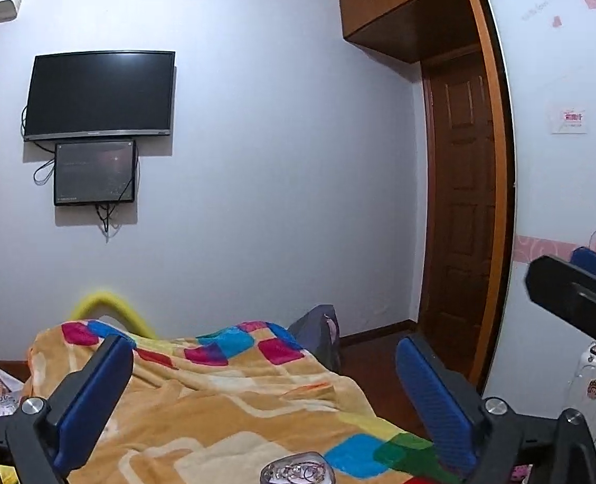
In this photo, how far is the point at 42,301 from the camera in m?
1.192

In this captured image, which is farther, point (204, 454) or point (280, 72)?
point (280, 72)

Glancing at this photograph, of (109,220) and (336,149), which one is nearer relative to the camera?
(109,220)

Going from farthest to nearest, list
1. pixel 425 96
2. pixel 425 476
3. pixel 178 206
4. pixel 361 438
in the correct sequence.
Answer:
1. pixel 425 96
2. pixel 178 206
3. pixel 361 438
4. pixel 425 476

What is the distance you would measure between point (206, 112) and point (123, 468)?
1.545 metres

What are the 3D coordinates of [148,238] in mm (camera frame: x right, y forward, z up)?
(-712, 1439, 20)

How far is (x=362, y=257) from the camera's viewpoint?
6.826ft

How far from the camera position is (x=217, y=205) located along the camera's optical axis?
1588 millimetres

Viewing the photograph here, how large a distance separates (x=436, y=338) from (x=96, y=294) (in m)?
2.190

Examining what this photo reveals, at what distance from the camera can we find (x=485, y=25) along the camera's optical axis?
0.964 meters

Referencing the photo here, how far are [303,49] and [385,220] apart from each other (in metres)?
1.223

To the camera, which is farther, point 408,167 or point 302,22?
point 408,167

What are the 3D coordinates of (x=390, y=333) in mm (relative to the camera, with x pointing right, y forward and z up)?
(708, 2309, -682)

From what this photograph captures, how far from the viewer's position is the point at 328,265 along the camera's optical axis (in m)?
1.956

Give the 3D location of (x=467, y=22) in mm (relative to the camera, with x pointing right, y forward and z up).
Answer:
(1022, 1370, 1254)

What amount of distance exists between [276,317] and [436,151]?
1562 millimetres

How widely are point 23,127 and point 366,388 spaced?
7.260 ft

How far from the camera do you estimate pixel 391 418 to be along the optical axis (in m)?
1.331

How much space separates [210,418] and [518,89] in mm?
1452

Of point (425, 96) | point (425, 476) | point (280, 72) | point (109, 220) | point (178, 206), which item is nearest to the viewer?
point (425, 476)

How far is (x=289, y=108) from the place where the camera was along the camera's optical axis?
1.715 metres

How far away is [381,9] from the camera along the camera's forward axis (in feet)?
4.837

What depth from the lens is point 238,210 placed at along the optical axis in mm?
1644
